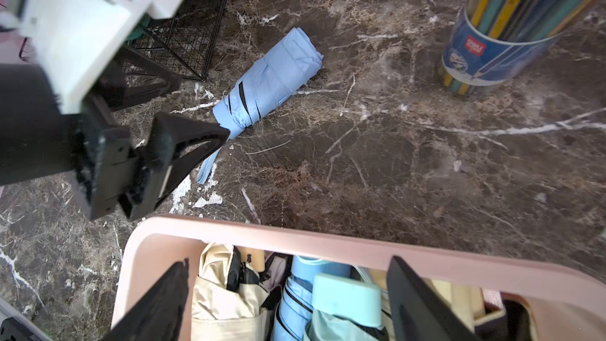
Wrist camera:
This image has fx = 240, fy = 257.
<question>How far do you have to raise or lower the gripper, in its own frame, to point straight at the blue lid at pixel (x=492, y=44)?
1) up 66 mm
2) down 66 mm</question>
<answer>1</answer>
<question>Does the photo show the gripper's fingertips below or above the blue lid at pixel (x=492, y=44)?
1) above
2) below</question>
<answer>2</answer>
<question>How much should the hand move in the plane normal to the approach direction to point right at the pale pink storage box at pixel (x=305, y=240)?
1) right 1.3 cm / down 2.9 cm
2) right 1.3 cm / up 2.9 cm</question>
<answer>1</answer>
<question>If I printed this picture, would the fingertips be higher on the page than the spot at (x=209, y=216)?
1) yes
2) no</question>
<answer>2</answer>
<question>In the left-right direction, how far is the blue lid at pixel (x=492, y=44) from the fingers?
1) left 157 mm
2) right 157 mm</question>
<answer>2</answer>
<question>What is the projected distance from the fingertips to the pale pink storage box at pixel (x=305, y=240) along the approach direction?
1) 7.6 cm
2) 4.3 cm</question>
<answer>2</answer>
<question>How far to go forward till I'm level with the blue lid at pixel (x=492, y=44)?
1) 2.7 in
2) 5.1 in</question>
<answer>2</answer>
